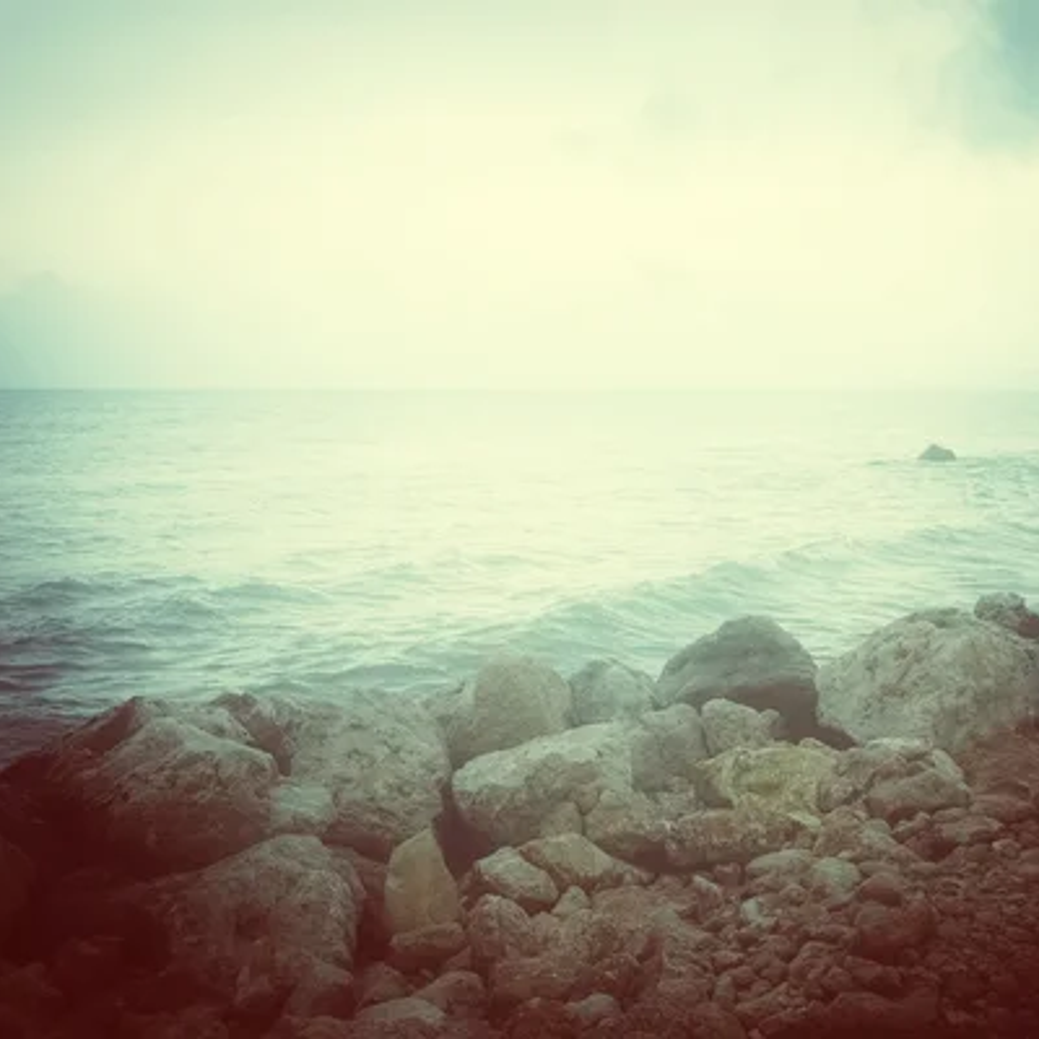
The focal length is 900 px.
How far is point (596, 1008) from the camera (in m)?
4.266
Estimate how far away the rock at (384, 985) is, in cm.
469.1
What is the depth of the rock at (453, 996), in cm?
455.5
